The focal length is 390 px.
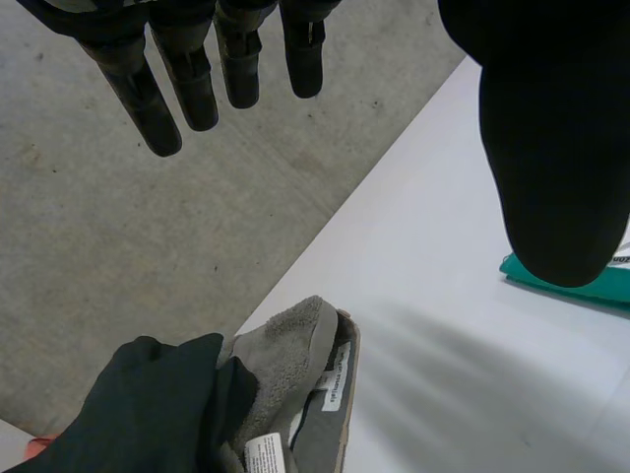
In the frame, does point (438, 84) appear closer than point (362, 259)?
No

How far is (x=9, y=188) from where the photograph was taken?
0.547 metres

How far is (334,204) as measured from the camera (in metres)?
0.716

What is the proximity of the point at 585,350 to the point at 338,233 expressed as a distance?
0.436 metres

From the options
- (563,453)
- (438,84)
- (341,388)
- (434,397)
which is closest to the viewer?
(563,453)

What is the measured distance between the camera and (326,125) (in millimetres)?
699

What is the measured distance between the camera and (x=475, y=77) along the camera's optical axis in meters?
0.646

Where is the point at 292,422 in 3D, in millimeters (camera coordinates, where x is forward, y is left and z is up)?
(324, 20, -154)

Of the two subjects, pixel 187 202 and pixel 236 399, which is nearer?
pixel 236 399

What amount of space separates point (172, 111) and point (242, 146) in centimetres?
12.0

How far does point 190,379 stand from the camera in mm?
267

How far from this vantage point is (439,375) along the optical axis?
0.889 ft

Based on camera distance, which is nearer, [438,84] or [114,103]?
[114,103]

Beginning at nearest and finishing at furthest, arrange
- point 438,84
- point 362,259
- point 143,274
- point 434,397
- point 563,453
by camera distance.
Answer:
point 563,453
point 434,397
point 362,259
point 143,274
point 438,84

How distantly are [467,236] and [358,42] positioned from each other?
505 millimetres

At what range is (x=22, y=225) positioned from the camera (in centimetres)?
55.6

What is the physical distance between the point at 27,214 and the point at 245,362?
43.6 centimetres

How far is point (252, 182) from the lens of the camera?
0.663 metres

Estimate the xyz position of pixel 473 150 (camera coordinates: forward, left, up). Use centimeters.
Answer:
(46.2, -19.0, 10.7)

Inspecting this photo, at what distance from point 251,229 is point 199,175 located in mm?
123

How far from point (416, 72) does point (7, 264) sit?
30.13 inches

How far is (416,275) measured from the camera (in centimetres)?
37.4

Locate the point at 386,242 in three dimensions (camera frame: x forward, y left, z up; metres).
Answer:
(0.470, -0.085, -0.004)
